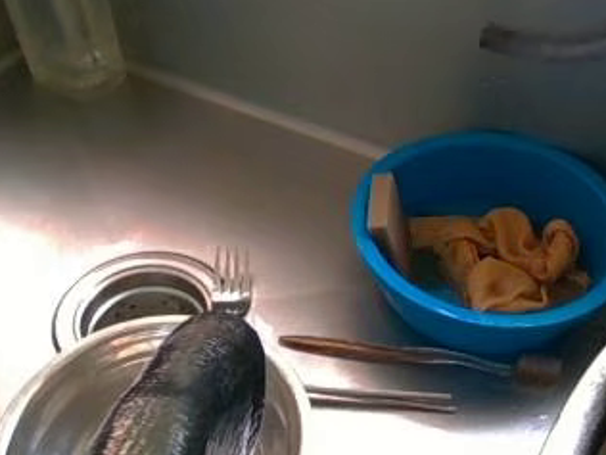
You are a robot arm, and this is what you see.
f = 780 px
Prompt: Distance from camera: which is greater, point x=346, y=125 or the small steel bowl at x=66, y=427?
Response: point x=346, y=125

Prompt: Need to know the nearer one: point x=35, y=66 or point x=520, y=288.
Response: point x=520, y=288

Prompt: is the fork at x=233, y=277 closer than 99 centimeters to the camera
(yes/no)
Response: Yes

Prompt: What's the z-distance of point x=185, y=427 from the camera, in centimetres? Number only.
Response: 7.0

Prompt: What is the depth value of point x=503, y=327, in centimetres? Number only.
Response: 40.4

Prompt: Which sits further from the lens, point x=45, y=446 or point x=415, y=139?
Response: point x=415, y=139

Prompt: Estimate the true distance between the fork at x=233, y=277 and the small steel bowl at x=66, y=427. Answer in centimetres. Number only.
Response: 15.4

